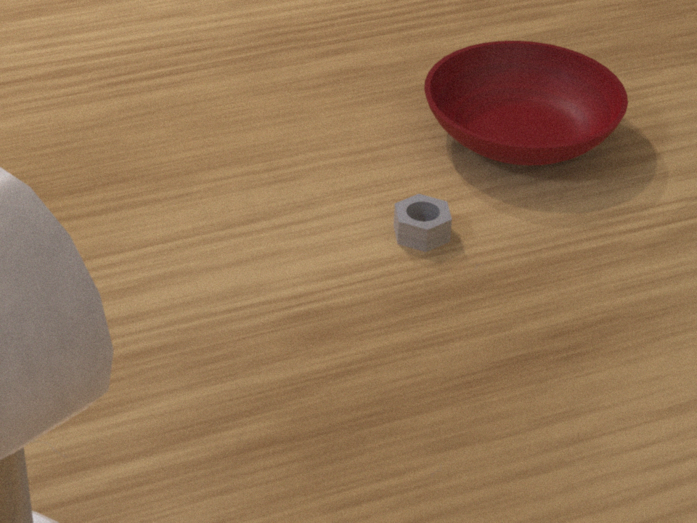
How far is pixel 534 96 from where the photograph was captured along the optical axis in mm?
885

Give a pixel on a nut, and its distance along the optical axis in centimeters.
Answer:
[422, 222], 77.8 centimeters

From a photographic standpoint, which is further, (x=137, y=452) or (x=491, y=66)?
(x=491, y=66)

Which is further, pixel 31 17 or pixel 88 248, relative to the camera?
pixel 31 17

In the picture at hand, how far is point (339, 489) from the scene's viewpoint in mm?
655

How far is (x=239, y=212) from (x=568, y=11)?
28.1cm

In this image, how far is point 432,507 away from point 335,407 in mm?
69

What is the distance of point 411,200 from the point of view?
2.597ft

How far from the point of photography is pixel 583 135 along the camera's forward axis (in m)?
0.856

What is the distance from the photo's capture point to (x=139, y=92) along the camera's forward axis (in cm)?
88.8

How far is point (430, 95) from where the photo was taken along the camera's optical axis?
2.762 ft

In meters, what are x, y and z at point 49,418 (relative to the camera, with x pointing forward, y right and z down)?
(0.485, -0.089, 0.046)

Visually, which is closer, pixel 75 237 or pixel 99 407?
pixel 99 407

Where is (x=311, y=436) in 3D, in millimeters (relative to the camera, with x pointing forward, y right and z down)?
(679, -15, 73)

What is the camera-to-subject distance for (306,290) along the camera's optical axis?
75.6cm

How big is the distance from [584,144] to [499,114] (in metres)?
0.074

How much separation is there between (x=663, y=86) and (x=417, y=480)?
343mm

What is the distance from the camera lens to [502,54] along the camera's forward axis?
0.888m
